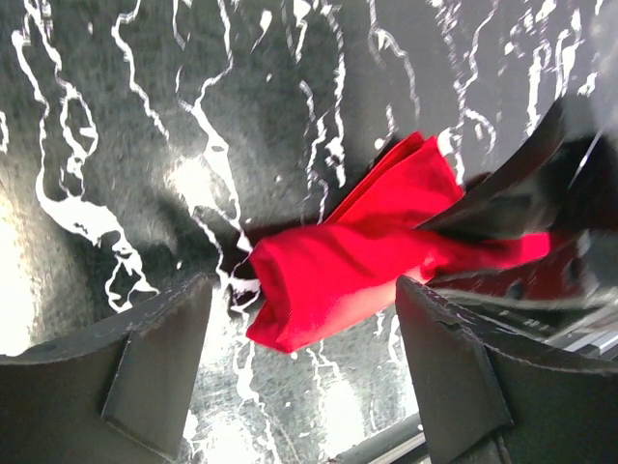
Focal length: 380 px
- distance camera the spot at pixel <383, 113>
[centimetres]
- 22.1 cm
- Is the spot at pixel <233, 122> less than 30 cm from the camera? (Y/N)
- Y
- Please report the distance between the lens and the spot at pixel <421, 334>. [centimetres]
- 11.8 cm
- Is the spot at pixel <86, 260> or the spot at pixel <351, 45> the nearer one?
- The spot at pixel <86, 260>
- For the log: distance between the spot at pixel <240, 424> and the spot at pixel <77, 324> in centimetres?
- 10.1 cm
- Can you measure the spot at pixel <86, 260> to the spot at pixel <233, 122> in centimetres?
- 8.9 cm
